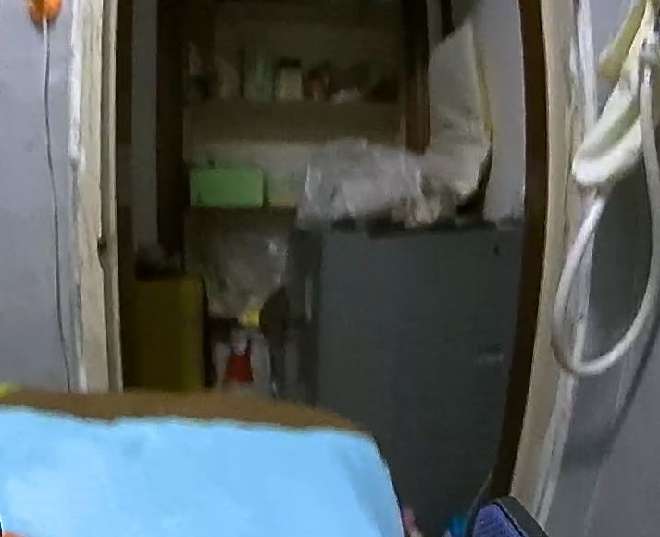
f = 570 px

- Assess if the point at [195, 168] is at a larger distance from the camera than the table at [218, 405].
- yep
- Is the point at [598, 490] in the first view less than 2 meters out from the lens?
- yep
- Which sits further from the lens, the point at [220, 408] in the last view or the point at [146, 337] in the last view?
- the point at [146, 337] in the last view
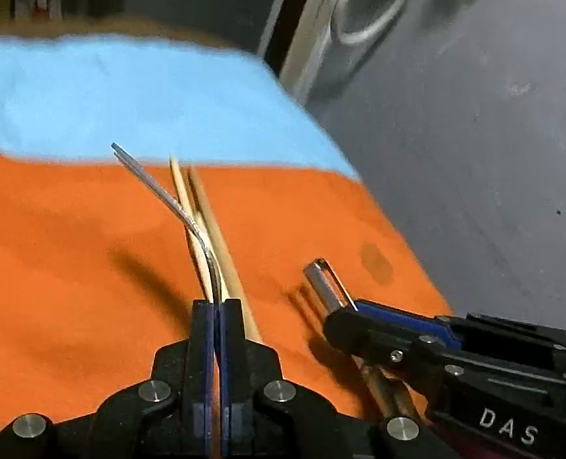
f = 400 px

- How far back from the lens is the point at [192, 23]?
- 1.025 meters
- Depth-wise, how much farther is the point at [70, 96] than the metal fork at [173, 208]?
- 0.072 meters
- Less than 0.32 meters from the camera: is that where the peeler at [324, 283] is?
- yep
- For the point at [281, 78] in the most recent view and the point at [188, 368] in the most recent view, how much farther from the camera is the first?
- 0.855 meters
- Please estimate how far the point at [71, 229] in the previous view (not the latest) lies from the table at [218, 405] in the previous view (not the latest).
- 0.400 meters
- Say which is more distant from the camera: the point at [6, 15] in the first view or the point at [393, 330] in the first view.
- the point at [393, 330] in the first view
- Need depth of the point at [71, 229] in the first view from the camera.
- 0.743 meters
